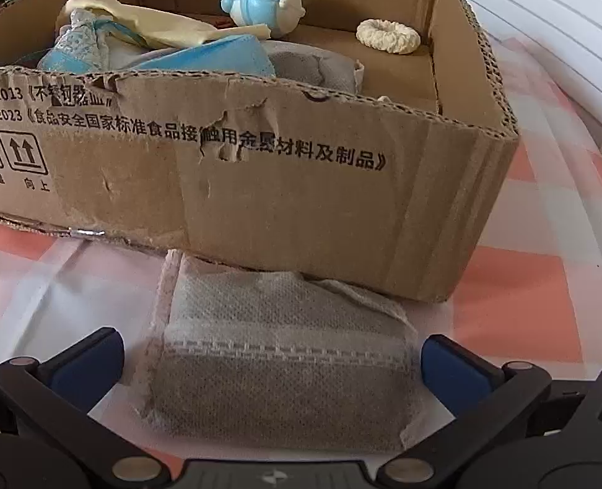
Of the cardboard box at column 227, row 187 and the blue round toy at column 262, row 5, the more remote from the camera is the blue round toy.
Of the grey fabric pouch at column 282, row 361 and the point at column 499, row 48, the camera is farther from the point at column 499, row 48.
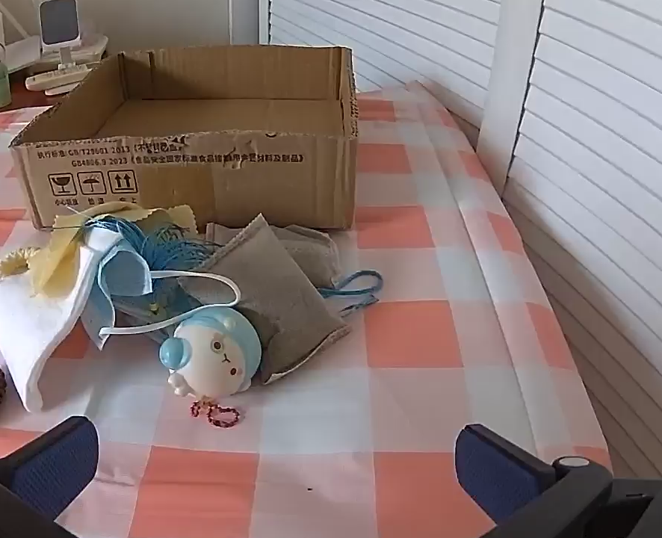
Of the point at column 454, row 508 and the grey pouch at column 290, row 308, the more remote from the camera is the grey pouch at column 290, row 308.
Of the point at column 630, row 388 and the point at column 518, row 178, the camera is farther from the point at column 518, row 178.
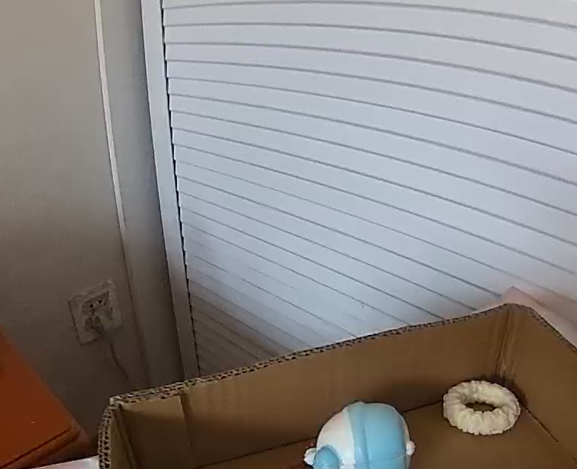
Of the cream scrunchie at column 481, row 406 and the blue-white toy at column 365, row 448, the more remote from the camera is the cream scrunchie.
Of the point at column 400, row 440 and the point at column 405, row 299, the camera is farther from the point at column 405, row 299.
